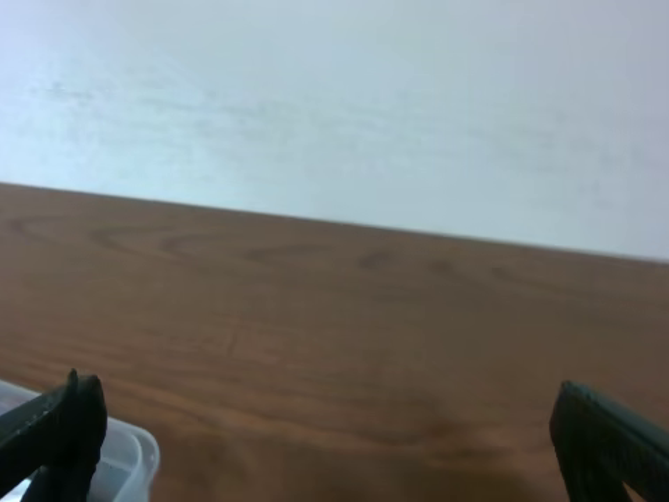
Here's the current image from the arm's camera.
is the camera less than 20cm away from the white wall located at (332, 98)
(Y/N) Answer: N
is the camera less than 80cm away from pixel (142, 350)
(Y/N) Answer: Y
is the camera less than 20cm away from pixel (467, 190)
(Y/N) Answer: N
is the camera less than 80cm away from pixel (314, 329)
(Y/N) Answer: Y
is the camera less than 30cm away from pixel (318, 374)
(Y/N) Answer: N
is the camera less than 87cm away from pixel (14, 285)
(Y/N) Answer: Y
